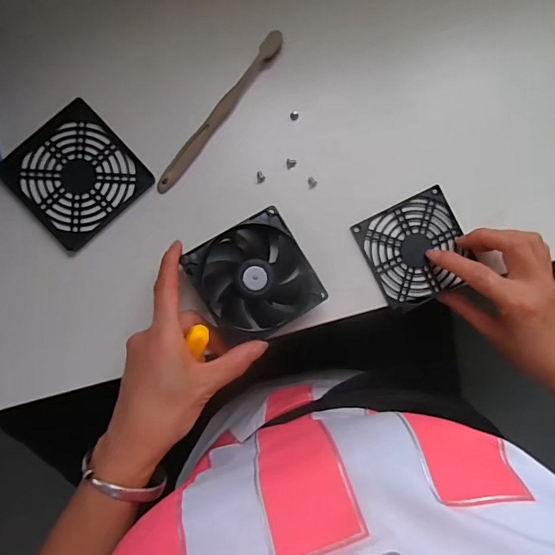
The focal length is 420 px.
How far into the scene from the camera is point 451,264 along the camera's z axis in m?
0.362

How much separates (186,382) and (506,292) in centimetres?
26.2

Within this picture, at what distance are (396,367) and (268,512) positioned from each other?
0.388m

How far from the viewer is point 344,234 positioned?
0.384m

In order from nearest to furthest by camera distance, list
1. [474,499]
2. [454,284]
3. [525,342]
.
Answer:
[474,499], [525,342], [454,284]

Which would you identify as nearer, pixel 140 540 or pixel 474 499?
pixel 474 499

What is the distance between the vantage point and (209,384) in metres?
0.316

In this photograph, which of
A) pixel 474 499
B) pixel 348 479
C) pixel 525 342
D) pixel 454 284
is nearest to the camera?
pixel 474 499

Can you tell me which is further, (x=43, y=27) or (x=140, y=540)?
(x=43, y=27)

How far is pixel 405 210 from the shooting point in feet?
1.272

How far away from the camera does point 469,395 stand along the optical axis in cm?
60.0

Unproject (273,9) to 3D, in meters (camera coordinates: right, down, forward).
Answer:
(-0.004, -0.248, 0.394)

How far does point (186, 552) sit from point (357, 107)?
376mm

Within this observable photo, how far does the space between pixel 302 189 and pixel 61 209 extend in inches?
8.36

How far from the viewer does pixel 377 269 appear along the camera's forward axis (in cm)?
38.3

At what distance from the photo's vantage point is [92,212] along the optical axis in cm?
37.7

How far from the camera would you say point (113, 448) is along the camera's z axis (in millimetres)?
305

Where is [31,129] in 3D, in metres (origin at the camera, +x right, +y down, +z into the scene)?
(-0.209, -0.126, 0.366)

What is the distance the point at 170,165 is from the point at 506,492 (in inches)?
13.40

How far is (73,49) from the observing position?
1.241 feet

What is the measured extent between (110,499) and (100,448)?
1.40 inches

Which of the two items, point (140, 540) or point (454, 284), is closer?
point (140, 540)

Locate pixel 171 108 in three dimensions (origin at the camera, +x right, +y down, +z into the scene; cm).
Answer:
(-9.5, -15.3, 38.6)
